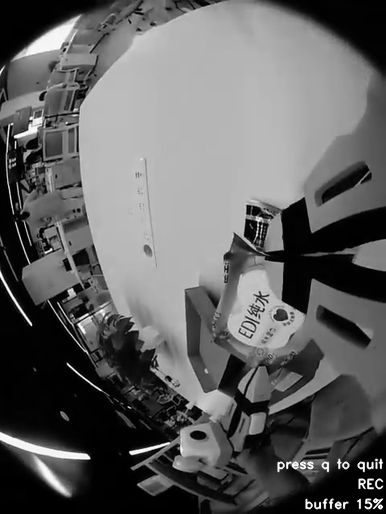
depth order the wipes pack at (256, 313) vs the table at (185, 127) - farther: The table
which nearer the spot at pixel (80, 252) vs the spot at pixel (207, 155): The spot at pixel (207, 155)
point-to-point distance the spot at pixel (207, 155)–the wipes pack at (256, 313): 24.0 centimeters
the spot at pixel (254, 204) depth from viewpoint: 22.3 centimeters
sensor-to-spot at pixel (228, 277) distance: 15.0 centimeters
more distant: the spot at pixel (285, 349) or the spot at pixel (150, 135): The spot at pixel (150, 135)
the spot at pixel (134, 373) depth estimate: 51.9 centimeters
